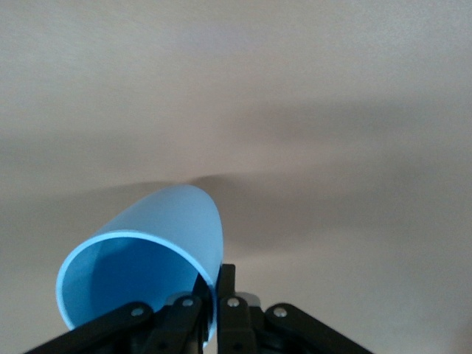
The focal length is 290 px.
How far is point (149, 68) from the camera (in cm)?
22.1
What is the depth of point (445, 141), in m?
0.251
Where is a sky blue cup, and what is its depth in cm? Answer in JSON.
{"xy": [146, 257], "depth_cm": 21.1}
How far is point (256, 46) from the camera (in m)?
0.218
